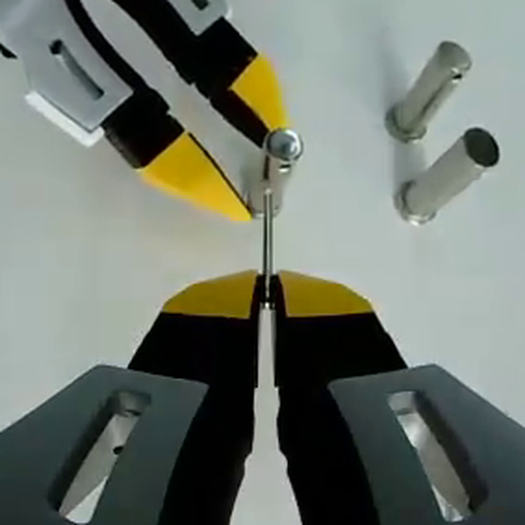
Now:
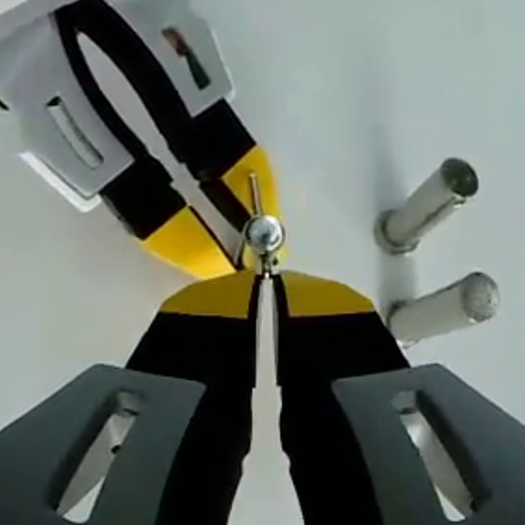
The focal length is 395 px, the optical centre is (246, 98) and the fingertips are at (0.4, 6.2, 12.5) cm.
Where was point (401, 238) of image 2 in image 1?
[409, 125]
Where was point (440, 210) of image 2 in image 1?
[439, 89]
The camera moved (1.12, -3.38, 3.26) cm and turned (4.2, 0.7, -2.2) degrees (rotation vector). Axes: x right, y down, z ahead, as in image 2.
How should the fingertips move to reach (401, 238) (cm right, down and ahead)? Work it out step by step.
Match in image 1: (409, 125)
Lens distortion: too large to triangulate
Depth by eye ≈ 17.3 cm
Right of the camera ≈ 7.5 cm
Down from the camera ≈ 6.8 cm
Offset = (right, down, depth) - fingertips = (7.5, 6.8, 17.3) - (0.4, 6.2, 12.5) = (7.1, 0.6, 4.8) cm
If I closed now, would that point be between the fingertips? no
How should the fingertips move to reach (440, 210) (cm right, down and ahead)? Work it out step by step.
Match in image 1: (439, 89)
Lens distortion: too large to triangulate
Depth by eye ≈ 14.7 cm
Right of the camera ≈ 8.1 cm
Down from the camera ≈ 4.7 cm
Offset = (right, down, depth) - fingertips = (8.1, 4.7, 14.7) - (0.4, 6.2, 12.5) = (7.7, -1.5, 2.2) cm
If I closed now, would that point be between the fingertips? no
